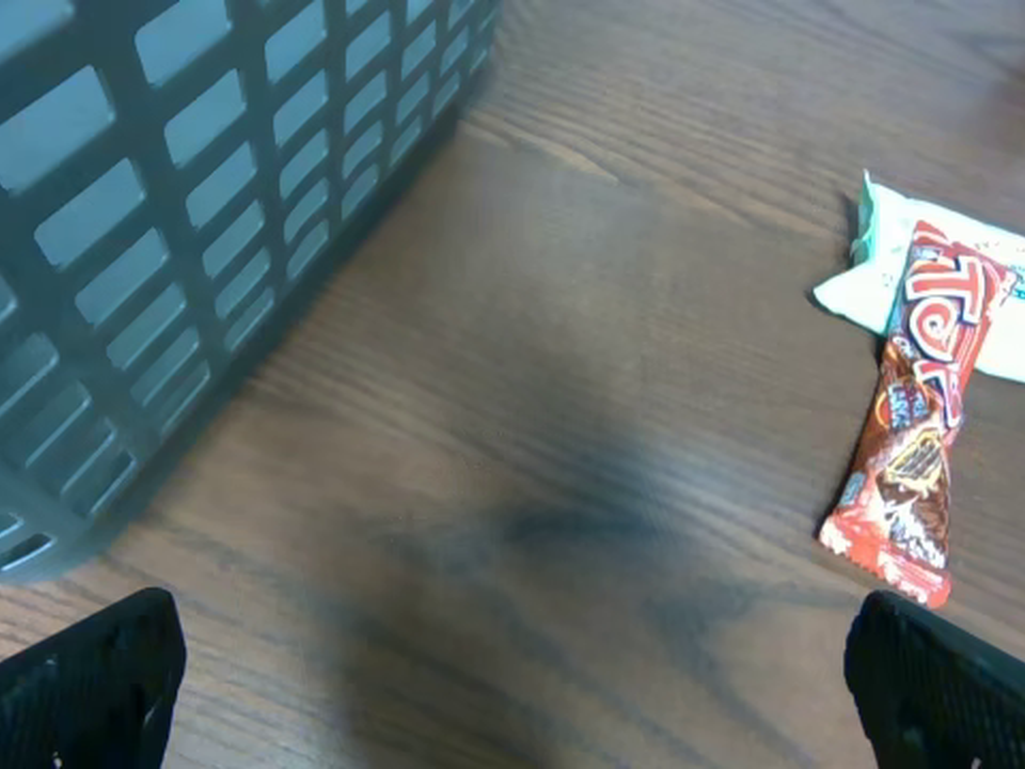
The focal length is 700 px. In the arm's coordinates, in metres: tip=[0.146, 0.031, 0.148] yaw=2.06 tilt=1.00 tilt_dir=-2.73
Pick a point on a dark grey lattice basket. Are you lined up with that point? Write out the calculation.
Dark grey lattice basket: at (112, 163)
Where the gripper would land if lowered straight down: (445, 729)
Gap right in the picture ≈ -0.082 m
Gap up in the picture ≈ 0.093 m
Picture right, in the arm's axes = (cos(yaw), sin(yaw)) = (cos(2.06), sin(2.06)) = (-0.470, 0.883)
Picture up, in the arm's axes = (-sin(yaw), cos(yaw)) = (-0.883, -0.470)
Move = gap right · picture right + gap up · picture up = -0.082 · (-0.470, 0.883) + 0.093 · (-0.883, -0.470) = (-0.044, -0.116) m
New position = tip + move = (0.146, 0.031) + (-0.044, -0.116) = (0.102, -0.085) m
Distance to move = √((-0.044)² + (-0.116)²) = 0.124 m
Lined up (within 0.02 m)? 0.124 ≥ 0.02, so no
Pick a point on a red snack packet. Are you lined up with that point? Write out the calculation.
Red snack packet: at (885, 526)
Where the gripper would land if lowered straight down: (445, 729)
Gap right in the picture ≈ 0.170 m
Gap up in the picture ≈ 0.074 m
Picture right, in the arm's axes = (cos(yaw), sin(yaw)) = (cos(2.06), sin(2.06)) = (-0.470, 0.883)
Picture up, in the arm's axes = (-sin(yaw), cos(yaw)) = (-0.883, -0.470)
Move = gap right · picture right + gap up · picture up = 0.170 · (-0.470, 0.883) + 0.074 · (-0.883, -0.470) = (-0.145, 0.115) m
New position = tip + move = (0.146, 0.031) + (-0.145, 0.115) = (0.001, 0.146) m
Distance to move = √((-0.145)² + 0.115²) = 0.185 m
Lined up (within 0.02 m)? 0.185 ≥ 0.02, so no
